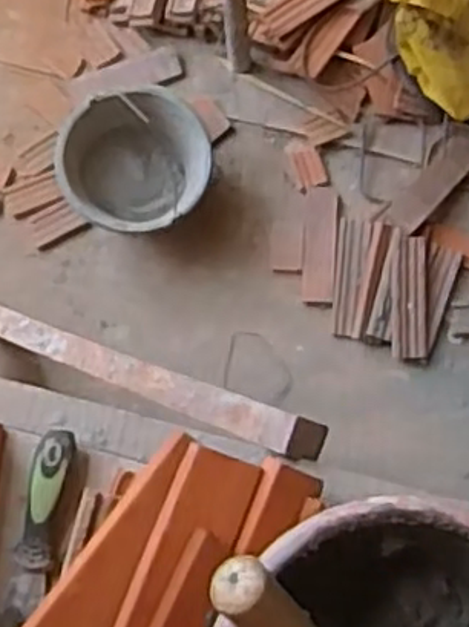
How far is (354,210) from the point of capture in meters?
1.836

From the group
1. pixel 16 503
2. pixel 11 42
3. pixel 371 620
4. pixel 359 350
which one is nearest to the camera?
pixel 371 620

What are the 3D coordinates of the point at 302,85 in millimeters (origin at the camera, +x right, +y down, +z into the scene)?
(138, -460, 1877)

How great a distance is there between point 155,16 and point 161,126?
30.7 cm

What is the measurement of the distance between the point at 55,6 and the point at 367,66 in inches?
25.89

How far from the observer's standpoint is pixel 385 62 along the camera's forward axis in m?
1.796

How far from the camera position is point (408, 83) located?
181.1 centimetres

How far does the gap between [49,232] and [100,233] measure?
0.331 ft

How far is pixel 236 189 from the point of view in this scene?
1.877 meters

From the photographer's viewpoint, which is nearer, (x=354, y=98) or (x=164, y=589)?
(x=164, y=589)

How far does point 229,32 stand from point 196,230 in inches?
15.75

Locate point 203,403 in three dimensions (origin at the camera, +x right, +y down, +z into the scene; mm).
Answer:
(-28, 82, 868)

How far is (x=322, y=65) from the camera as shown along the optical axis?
185.7 centimetres

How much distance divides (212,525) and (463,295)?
1185mm

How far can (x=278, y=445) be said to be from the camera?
2.583ft

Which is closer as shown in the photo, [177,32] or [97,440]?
[97,440]

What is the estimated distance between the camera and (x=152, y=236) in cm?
188.1

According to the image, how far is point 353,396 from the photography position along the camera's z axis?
5.865 ft

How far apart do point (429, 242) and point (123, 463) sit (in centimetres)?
112.7

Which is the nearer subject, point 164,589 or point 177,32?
point 164,589

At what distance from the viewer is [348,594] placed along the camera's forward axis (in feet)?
2.205

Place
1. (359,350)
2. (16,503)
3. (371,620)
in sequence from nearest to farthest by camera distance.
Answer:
(371,620)
(16,503)
(359,350)

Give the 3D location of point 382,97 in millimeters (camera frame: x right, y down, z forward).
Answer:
(294, -430, 1848)
